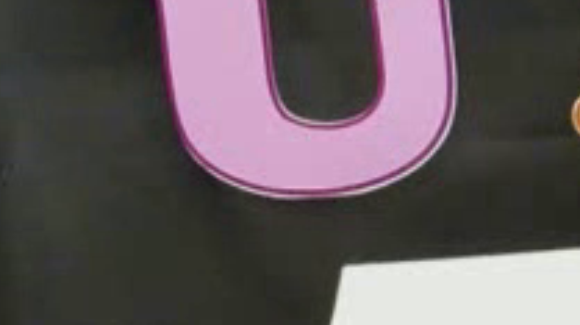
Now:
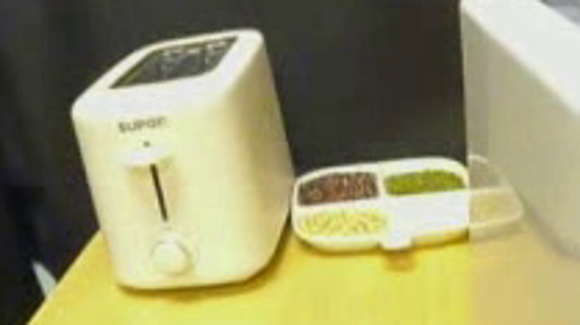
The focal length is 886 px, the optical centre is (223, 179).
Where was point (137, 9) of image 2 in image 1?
[53, 311]
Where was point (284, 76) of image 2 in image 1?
out of view
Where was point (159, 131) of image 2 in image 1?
out of view
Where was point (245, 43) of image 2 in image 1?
out of view
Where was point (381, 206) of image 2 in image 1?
out of view
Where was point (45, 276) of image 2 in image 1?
out of view
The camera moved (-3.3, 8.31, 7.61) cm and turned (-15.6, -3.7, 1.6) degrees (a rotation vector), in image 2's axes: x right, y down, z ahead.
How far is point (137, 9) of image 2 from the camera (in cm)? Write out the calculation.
Same point in image 1: (53, 311)
Lens distortion: too large to triangulate
Depth by eye: about 80.2 cm
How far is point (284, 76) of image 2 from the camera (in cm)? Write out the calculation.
Same point in image 1: out of view, so can't triangulate
Depth by eye: about 80.7 cm
